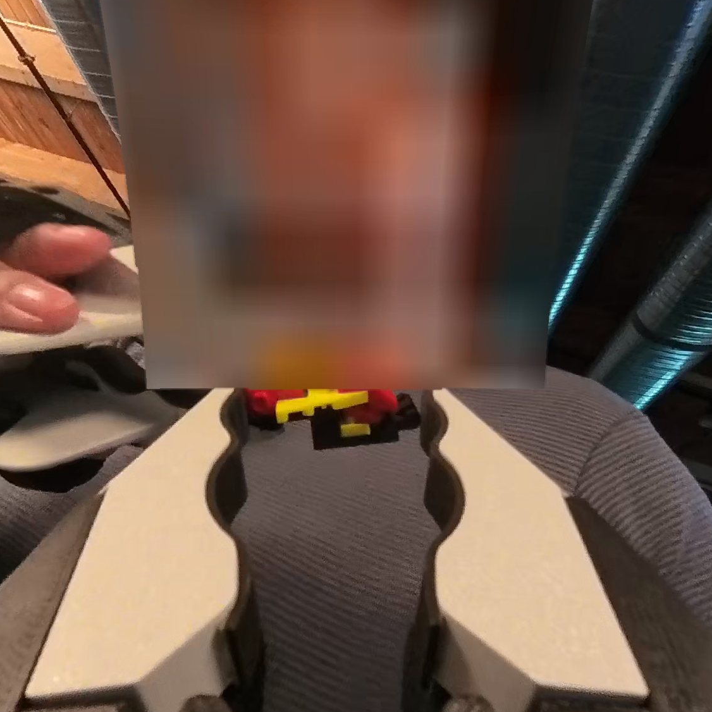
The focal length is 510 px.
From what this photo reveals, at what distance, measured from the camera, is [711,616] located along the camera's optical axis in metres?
0.214

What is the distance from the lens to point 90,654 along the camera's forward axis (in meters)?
0.059

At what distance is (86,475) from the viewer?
0.185m

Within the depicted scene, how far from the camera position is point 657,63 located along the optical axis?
6.350ft

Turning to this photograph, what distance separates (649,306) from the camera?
9.695ft

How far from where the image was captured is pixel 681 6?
5.859 ft

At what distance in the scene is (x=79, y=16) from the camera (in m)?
2.552

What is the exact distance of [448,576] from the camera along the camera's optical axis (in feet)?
0.238

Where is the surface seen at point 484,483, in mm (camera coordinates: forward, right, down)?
(94, 24, 25)

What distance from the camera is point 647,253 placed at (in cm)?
323.8

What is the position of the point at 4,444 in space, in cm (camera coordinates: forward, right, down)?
(13.8, -9.9, 2.7)

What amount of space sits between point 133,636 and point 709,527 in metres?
0.280

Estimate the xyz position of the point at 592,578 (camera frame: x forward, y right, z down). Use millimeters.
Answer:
(73, 36, 35)
